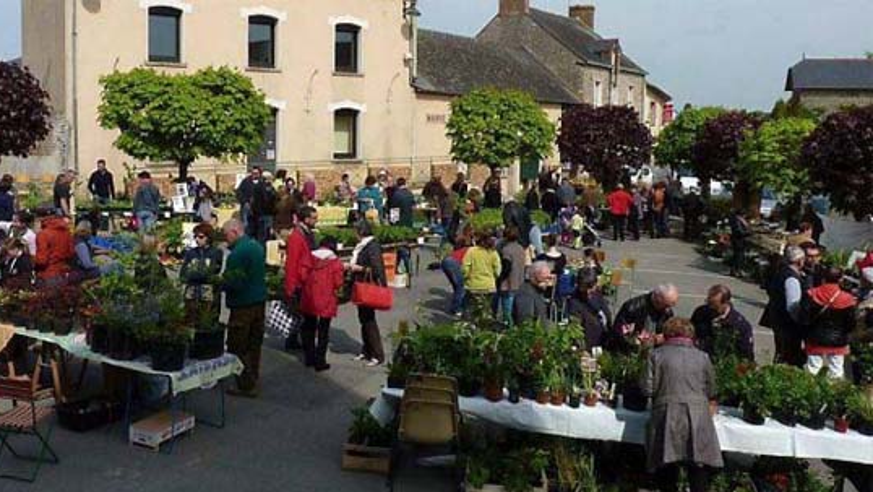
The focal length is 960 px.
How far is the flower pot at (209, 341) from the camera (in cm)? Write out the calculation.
Edges: (191, 341), (224, 341)
Actual size ~ 28.6 cm
Size in the image = 224 - 191 = 33 px
Depth = focal length * actual size / size in the image = 960 * 28.6 / 33 = 832.0 cm
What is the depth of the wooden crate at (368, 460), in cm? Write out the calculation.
Edges: (341, 455), (390, 462)
Actual size ~ 39.5 cm
Size in the image = sqrt((390 - 341)**2 + (462 - 455)**2) = 49 px
Depth = focal length * actual size / size in the image = 960 * 39.5 / 49 = 773.9 cm
